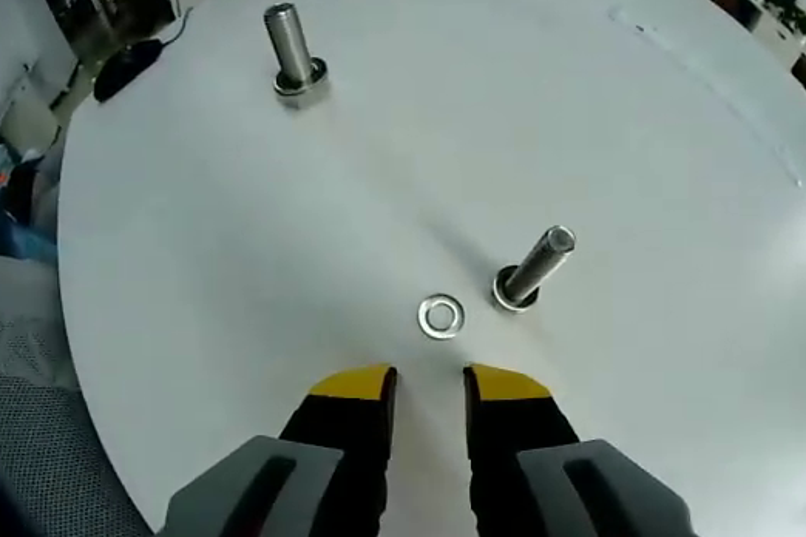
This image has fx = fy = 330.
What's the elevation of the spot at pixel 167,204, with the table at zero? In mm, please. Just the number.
0
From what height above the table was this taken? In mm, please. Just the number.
136
